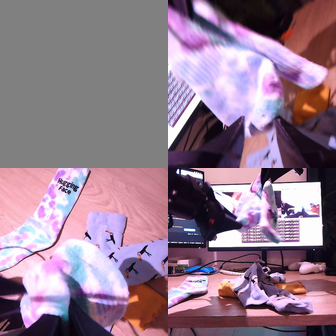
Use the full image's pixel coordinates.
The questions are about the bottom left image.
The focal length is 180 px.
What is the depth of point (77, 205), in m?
0.403
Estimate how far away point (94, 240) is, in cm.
36.9
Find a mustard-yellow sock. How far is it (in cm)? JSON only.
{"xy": [143, 305], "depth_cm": 33.0}
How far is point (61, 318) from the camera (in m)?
0.101
